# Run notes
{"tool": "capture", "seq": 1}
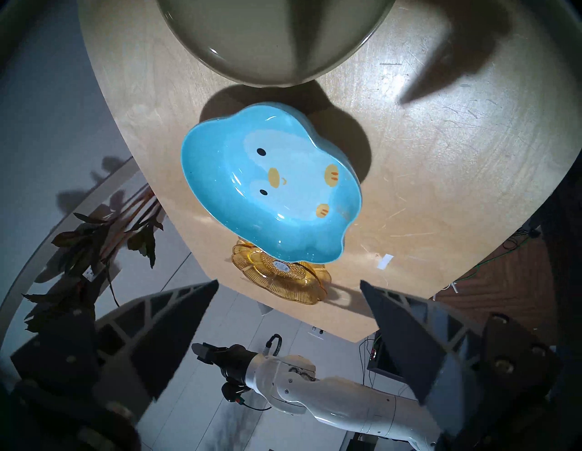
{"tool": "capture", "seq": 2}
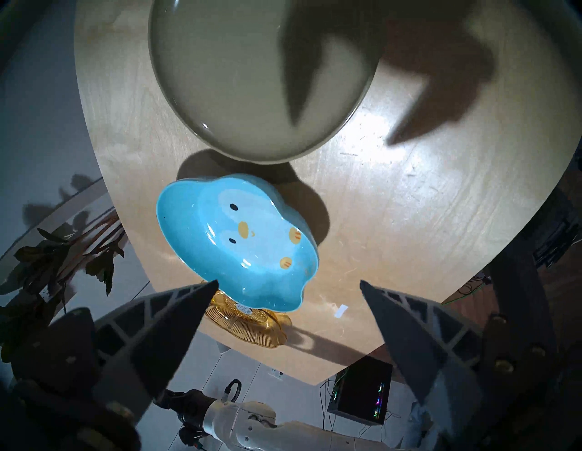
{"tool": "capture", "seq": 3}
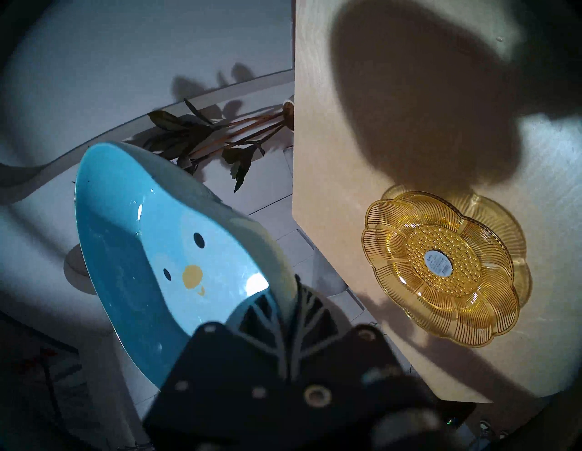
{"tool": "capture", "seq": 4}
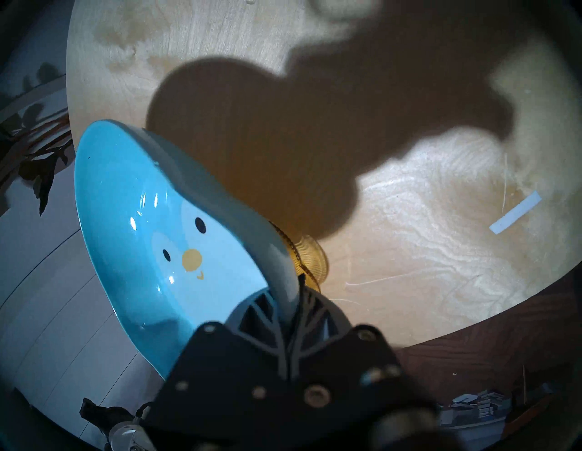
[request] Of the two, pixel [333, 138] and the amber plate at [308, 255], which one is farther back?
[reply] The amber plate at [308, 255].
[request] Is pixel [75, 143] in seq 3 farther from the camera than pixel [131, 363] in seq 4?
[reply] No.
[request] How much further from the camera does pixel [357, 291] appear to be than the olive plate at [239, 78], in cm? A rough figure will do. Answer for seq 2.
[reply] 13 cm.
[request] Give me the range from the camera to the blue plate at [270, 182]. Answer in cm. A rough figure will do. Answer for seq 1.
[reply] 30 cm.
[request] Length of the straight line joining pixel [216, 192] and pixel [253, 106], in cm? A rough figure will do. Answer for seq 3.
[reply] 84 cm.
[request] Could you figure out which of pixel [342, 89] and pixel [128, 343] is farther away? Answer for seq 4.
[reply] Pixel [128, 343].
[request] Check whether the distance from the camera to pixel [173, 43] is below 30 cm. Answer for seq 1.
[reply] Yes.
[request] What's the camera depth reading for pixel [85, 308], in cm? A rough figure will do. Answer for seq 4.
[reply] 164 cm.
